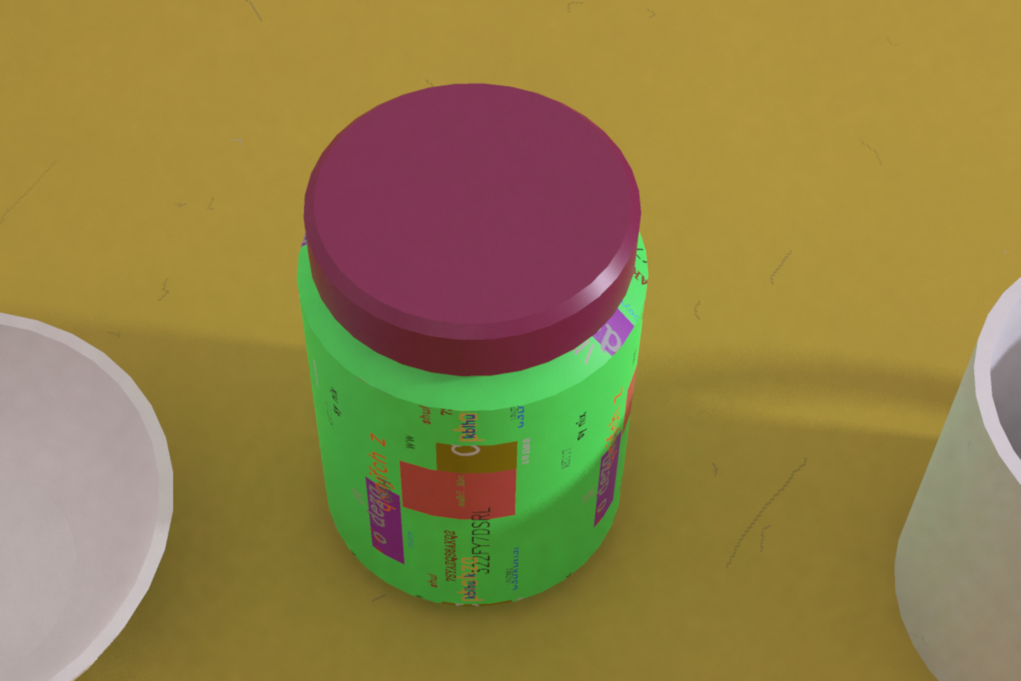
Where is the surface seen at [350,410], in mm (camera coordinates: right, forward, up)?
(-30, 326, -13)

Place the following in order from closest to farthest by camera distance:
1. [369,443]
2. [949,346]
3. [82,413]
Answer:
[369,443] < [82,413] < [949,346]

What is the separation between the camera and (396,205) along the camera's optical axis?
0.31 meters

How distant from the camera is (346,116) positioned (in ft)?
1.53

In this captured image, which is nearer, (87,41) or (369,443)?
(369,443)

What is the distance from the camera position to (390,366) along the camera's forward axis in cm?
31.2

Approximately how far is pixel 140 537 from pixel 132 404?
0.03 m

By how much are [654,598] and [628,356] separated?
0.249 ft

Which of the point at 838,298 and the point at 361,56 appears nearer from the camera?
the point at 838,298

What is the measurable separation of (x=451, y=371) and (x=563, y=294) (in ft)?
0.08

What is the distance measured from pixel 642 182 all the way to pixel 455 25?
0.08m

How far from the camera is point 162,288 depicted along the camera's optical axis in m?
0.43

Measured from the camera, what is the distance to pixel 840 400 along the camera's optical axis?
412 millimetres

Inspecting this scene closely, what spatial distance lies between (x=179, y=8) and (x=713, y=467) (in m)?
0.21

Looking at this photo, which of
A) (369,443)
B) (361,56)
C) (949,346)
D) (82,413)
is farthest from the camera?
(361,56)

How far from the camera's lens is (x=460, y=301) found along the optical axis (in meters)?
0.30

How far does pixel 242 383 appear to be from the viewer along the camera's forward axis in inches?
16.24

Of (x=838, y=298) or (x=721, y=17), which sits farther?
(x=721, y=17)

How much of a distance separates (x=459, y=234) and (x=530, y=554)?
0.08m

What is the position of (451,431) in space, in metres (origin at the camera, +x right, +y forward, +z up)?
(-0.011, 0.316, -0.017)

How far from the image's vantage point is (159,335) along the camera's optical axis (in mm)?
421

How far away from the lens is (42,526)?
384 millimetres

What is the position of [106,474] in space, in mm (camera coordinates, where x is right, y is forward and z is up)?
(-90, 381, -30)
